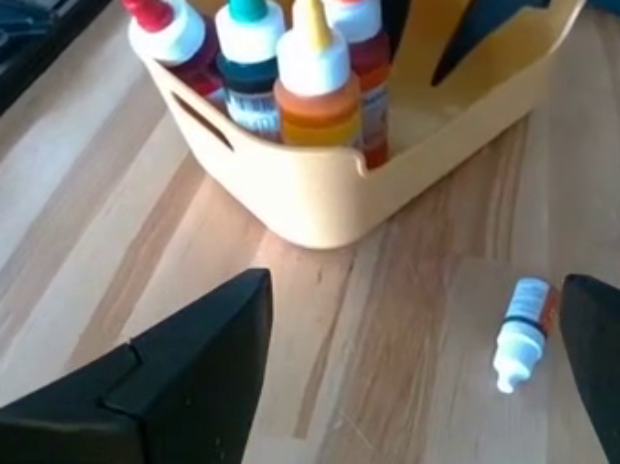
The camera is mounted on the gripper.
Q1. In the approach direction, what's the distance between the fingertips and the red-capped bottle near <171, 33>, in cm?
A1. 14.9

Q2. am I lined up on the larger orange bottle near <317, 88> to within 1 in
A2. No

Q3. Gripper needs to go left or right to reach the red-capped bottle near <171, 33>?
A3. left

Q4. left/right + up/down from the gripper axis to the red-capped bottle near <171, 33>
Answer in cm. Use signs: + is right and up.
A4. [-9.3, 3.7]

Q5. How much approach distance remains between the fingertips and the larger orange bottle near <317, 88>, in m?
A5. 0.124

